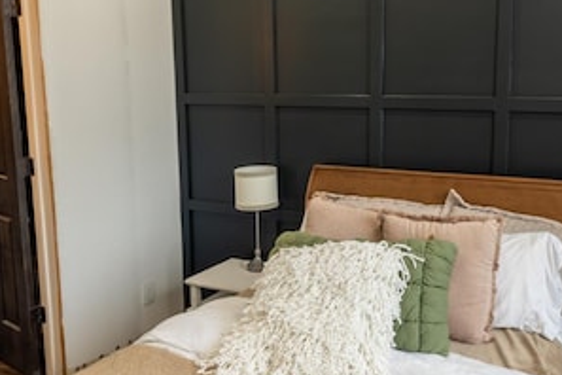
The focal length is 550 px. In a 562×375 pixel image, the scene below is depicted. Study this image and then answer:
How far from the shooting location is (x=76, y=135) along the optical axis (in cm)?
308

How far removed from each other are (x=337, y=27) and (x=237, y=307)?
1532mm

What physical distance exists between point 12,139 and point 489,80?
232 cm

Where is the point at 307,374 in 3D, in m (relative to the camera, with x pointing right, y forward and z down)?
(0.09, 1.64, 0.54)

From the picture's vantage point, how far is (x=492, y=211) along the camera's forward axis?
92.5 inches

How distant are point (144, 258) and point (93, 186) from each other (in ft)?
1.84

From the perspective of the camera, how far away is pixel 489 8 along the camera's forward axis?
2.43 meters

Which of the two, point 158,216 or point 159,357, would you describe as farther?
point 158,216

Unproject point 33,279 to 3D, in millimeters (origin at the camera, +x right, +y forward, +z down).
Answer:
(-1202, 3104, 452)

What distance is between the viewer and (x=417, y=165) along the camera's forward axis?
2742 millimetres

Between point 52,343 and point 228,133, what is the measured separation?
1411mm

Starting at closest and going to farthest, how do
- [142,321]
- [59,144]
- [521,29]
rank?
[521,29]
[59,144]
[142,321]

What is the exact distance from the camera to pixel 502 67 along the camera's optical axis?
7.96 ft

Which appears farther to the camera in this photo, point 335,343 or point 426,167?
point 426,167

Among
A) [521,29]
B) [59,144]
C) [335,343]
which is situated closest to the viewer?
[335,343]

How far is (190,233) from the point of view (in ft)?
12.1

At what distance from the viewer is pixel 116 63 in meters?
3.21

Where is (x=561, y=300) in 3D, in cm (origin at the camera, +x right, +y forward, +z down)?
(107, 198, 43)

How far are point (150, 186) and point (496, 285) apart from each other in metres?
2.21

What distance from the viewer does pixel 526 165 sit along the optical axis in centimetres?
245

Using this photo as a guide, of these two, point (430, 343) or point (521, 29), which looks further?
point (521, 29)

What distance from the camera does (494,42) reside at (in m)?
2.44

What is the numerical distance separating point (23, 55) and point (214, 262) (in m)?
1.54
